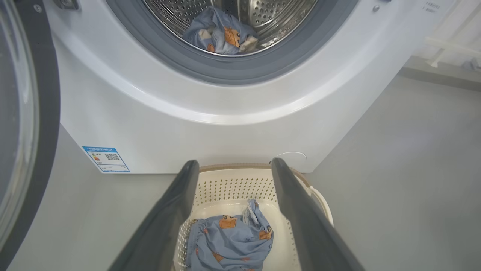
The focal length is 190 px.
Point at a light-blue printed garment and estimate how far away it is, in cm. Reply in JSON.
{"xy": [229, 245], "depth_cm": 34.6}
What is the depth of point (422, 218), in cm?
50.7
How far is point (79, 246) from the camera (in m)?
0.368
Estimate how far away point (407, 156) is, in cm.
66.2
